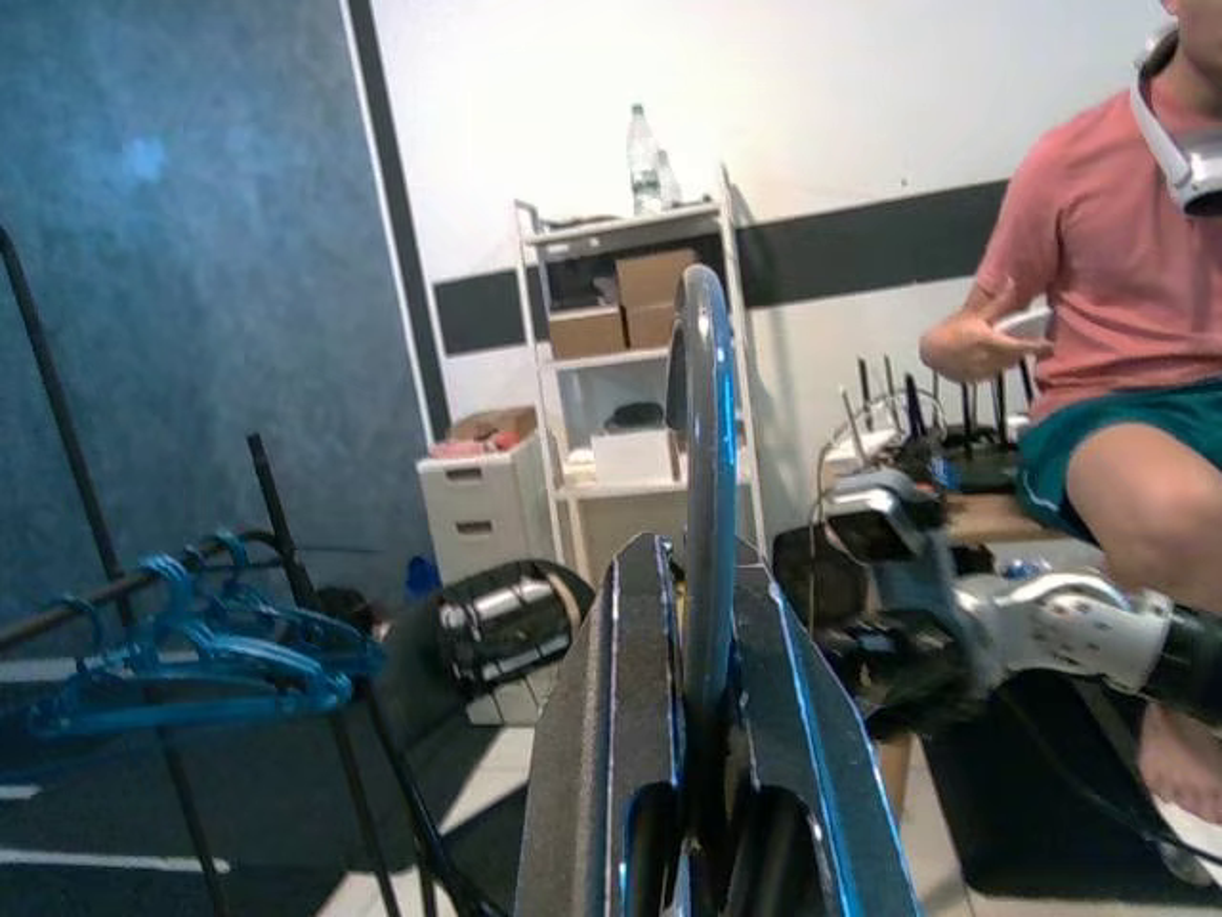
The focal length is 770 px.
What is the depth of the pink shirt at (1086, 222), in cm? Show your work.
Actual span ≈ 37.2 cm
Endpoints: (1050, 132), (1154, 387)
Span in pixels = √((1154 − 1050)² + (387 − 132)²) = 275 px
Depth = focal length × actual span / span in pixels = 770 × 37.2 / 275 = 104.2 cm
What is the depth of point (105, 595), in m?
0.636
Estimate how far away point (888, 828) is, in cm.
6.3
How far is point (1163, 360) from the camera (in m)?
1.013
